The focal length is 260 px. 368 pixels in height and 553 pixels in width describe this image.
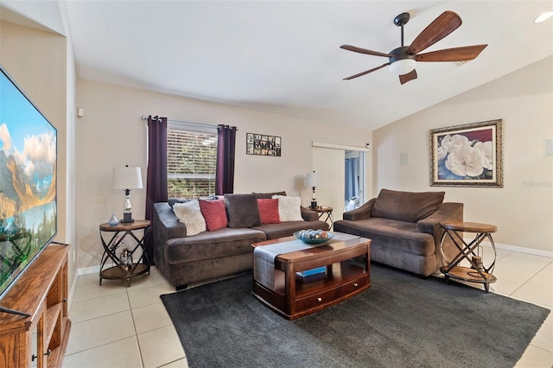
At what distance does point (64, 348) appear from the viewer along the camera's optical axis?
5.47ft

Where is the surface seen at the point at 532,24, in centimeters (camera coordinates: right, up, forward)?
(303, 188, 304)

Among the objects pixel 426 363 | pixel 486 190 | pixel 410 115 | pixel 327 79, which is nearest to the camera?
pixel 426 363

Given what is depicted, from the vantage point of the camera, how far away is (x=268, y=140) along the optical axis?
14.8 feet

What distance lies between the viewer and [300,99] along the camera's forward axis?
163 inches

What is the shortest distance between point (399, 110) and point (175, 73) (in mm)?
4090

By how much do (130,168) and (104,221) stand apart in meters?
0.84

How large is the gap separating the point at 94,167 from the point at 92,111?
67cm

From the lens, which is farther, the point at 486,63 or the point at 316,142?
the point at 316,142

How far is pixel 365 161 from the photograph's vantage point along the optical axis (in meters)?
6.07

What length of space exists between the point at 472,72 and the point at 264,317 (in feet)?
14.9

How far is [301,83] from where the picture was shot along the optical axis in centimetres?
363

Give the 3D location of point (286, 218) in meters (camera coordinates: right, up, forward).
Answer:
(0.15, -0.52, 3.86)

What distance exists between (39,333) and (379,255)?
127 inches

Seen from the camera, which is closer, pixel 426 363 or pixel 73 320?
pixel 426 363

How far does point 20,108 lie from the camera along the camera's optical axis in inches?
42.7

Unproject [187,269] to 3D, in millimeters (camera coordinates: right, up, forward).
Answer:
(-902, -859, 2600)

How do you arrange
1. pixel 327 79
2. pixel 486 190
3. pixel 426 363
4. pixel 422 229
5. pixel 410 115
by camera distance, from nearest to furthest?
pixel 426 363 → pixel 422 229 → pixel 327 79 → pixel 486 190 → pixel 410 115

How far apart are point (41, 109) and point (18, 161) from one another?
4.09ft

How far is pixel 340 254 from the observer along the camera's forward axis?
2.34 meters

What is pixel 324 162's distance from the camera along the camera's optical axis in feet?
17.5

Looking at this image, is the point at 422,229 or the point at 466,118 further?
the point at 466,118

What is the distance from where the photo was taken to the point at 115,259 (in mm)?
3012
